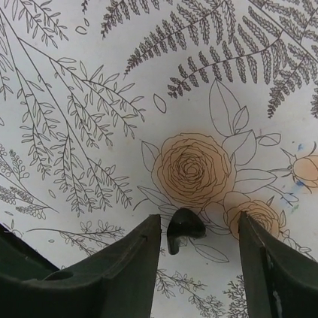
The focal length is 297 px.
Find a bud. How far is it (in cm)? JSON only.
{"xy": [181, 225], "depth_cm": 14.9}
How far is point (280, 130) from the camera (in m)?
0.13
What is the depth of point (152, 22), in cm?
12.3
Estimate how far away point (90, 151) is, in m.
0.15
